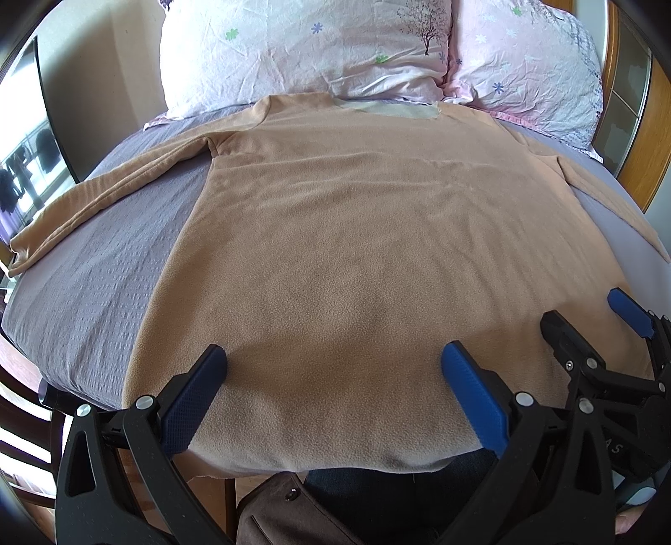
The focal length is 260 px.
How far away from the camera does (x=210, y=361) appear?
89 millimetres

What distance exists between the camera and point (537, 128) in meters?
0.366

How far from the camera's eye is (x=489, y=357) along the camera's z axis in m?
0.096

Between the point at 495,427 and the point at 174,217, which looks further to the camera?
the point at 174,217

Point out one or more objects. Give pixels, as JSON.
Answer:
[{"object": "grey-purple bedsheet", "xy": [97, 284]}, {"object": "brown bag", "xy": [289, 516]}, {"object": "tan fleece shirt", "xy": [369, 251]}]

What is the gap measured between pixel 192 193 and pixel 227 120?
18.6 cm

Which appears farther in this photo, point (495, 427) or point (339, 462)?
point (339, 462)

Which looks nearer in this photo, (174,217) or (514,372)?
(514,372)

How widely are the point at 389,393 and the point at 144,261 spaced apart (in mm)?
187

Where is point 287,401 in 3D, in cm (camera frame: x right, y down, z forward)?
(-1.9, 5.1, 9.1)

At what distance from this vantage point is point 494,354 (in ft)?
0.316

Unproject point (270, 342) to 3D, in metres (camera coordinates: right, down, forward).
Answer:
(-0.028, 0.030, 0.104)

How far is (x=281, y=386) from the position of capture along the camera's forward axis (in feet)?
0.309

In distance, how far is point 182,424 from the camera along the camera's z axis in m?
0.062

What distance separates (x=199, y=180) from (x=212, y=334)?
180mm

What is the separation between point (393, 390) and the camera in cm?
9.2

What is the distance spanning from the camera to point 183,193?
0.207 meters

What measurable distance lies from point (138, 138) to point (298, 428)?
538 mm
